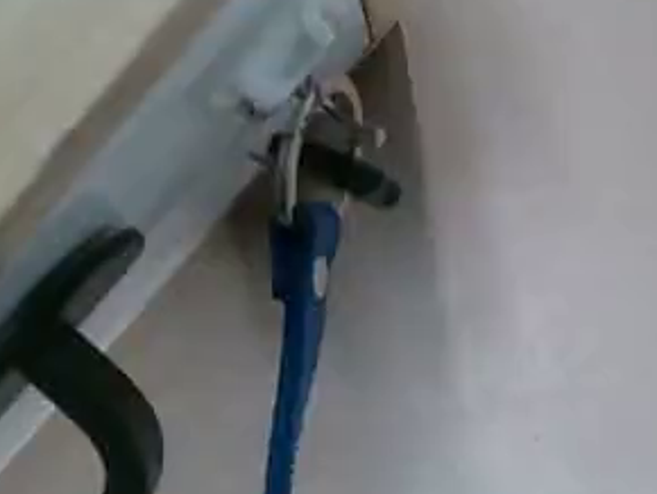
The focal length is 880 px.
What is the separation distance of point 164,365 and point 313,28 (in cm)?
20.3

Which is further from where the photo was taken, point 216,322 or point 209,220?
point 216,322

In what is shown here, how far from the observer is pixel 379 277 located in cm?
30.0

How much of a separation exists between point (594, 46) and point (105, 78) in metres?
0.233

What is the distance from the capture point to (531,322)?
0.975 feet

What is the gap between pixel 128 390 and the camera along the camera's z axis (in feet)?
0.475

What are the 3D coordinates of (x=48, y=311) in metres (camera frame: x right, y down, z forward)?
(-0.042, 0.010, 0.132)

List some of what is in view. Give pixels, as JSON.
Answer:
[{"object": "blue-tagged key", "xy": [293, 338]}, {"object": "box-front hook", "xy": [340, 157]}]

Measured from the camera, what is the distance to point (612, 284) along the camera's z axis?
0.293 meters

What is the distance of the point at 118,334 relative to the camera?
297 mm

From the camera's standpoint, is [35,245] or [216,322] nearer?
[35,245]

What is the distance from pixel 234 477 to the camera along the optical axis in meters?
0.312

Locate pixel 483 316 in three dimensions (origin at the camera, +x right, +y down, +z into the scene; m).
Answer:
(0.053, 0.024, 0.298)

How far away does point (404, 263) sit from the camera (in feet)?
0.979

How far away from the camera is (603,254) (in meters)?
0.292

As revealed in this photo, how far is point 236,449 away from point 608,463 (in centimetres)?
13.0

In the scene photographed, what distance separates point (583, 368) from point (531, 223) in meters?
0.053
